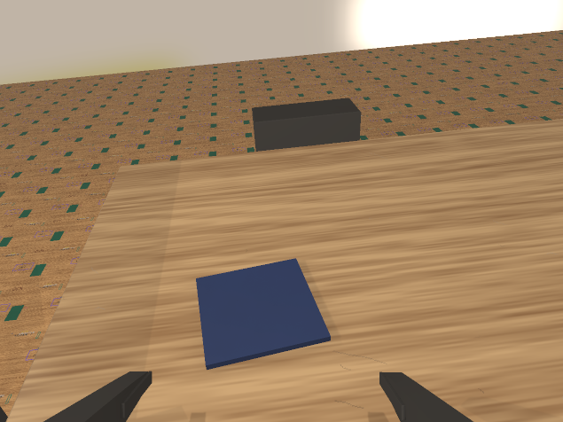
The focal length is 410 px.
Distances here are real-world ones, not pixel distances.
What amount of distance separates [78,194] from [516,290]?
2.320 m

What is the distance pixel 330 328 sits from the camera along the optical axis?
29.1cm

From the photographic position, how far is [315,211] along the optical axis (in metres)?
0.414

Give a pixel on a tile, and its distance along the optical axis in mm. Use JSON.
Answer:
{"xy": [257, 313], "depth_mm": 299}

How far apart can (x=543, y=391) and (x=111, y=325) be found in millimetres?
284

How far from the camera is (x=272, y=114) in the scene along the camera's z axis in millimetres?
1860

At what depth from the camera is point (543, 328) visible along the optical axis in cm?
28.3

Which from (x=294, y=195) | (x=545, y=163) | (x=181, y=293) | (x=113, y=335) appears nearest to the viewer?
(x=113, y=335)

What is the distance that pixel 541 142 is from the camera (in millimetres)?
514

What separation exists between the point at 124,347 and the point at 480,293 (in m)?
0.261

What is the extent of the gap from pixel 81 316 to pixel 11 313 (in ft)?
4.939

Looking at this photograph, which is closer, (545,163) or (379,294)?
(379,294)

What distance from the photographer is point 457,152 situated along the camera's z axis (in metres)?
0.503

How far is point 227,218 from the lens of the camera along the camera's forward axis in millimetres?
411

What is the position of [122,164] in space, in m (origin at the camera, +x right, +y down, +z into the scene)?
(-0.985, -0.290, 2.518)

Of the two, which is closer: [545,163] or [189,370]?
[189,370]

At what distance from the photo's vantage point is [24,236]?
1.925 metres

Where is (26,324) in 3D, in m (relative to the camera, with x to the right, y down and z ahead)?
(-0.921, 0.411, 1.460)
